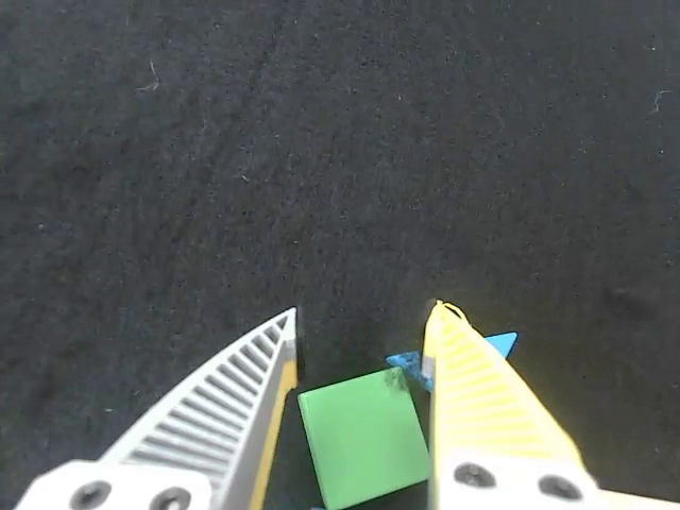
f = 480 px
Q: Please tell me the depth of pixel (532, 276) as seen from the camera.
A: About 188 mm.
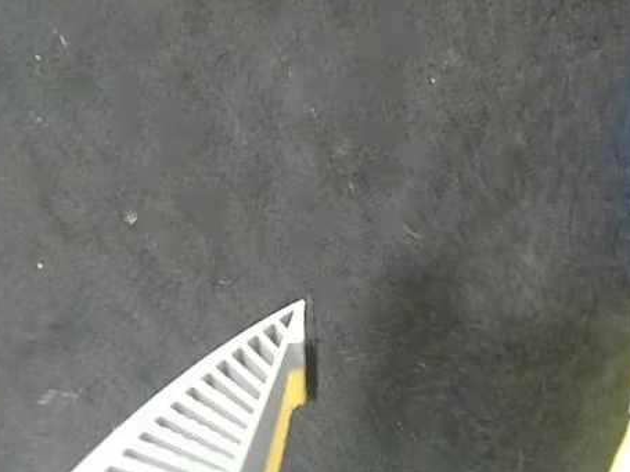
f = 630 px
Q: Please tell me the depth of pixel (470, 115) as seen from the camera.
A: About 138 mm.
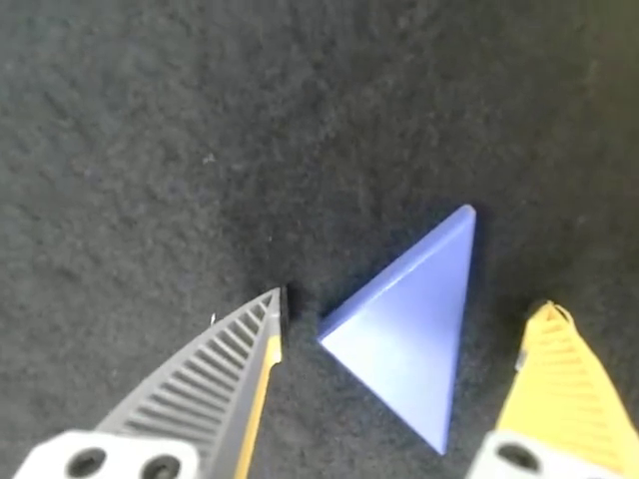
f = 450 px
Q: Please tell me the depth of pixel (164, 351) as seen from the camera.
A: About 124 mm.
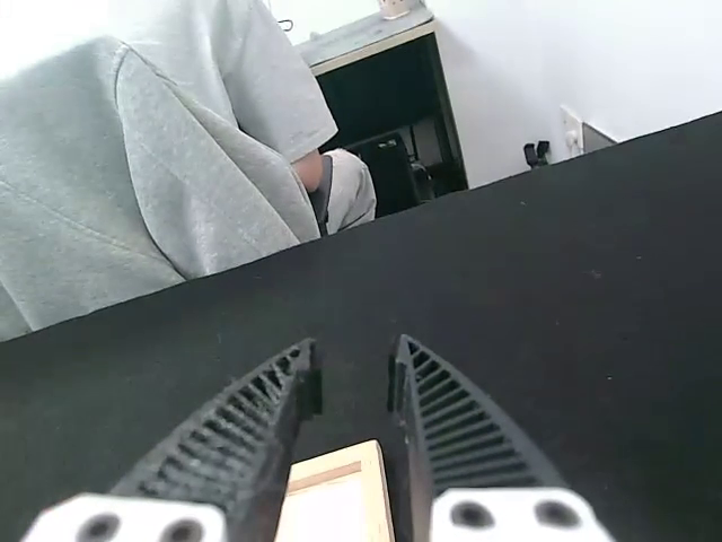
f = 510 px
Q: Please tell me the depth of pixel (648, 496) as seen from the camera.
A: About 199 mm.
